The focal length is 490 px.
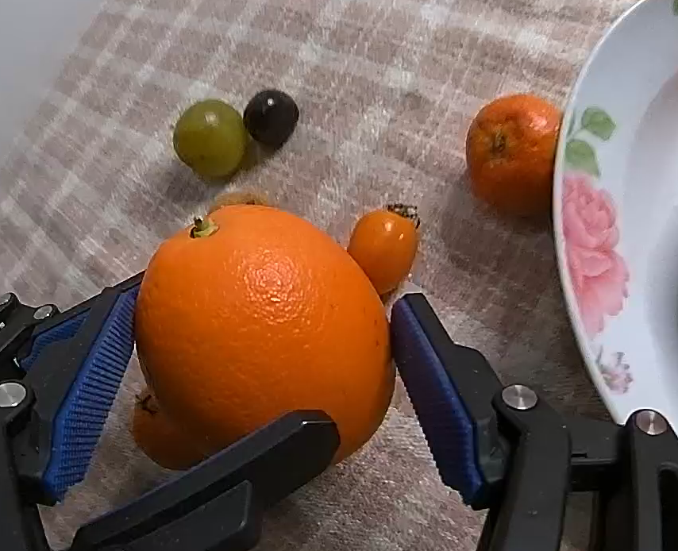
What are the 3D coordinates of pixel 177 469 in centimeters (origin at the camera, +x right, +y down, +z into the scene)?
(-5.7, 7.6, 16.8)

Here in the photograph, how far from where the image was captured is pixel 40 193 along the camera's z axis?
0.26 meters

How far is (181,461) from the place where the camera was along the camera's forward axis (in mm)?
162

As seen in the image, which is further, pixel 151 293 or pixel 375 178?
pixel 375 178

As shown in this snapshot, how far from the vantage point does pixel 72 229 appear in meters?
0.24

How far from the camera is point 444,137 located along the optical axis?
18.2 centimetres

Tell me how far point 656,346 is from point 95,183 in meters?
0.27

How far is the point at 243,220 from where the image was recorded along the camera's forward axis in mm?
114

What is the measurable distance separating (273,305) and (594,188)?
0.10 metres

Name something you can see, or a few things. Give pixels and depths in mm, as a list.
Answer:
- large orange (256, 332): 99 mm
- kumquat (383, 248): 161 mm
- white flowered plate (581, 229): 130 mm

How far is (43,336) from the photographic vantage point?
4.91 inches

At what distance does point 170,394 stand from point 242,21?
8.16 inches

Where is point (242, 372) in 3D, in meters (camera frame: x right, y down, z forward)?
(-0.019, 0.020, 0.099)

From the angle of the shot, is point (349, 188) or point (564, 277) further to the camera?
point (349, 188)

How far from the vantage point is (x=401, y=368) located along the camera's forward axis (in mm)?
116

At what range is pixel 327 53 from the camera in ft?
0.69

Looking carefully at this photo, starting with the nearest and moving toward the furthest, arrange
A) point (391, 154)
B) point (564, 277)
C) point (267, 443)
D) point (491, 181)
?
1. point (267, 443)
2. point (564, 277)
3. point (491, 181)
4. point (391, 154)

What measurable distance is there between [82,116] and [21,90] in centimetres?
9.3
